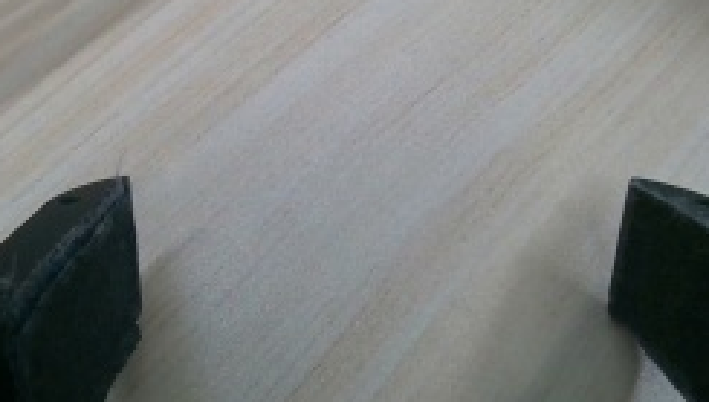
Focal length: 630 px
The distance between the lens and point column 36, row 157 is 114 millimeters.
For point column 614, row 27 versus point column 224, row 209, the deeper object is point column 614, row 27.
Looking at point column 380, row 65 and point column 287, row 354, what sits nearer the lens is point column 287, row 354.
